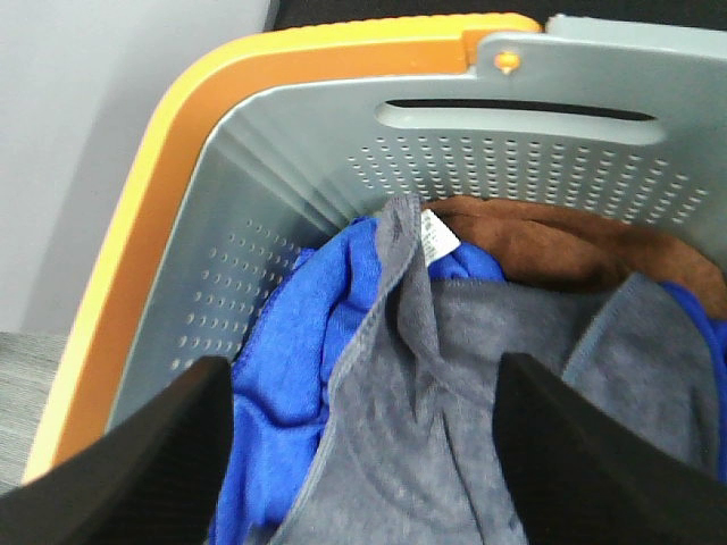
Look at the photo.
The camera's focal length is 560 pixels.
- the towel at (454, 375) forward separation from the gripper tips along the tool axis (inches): 4.1
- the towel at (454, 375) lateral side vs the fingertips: right
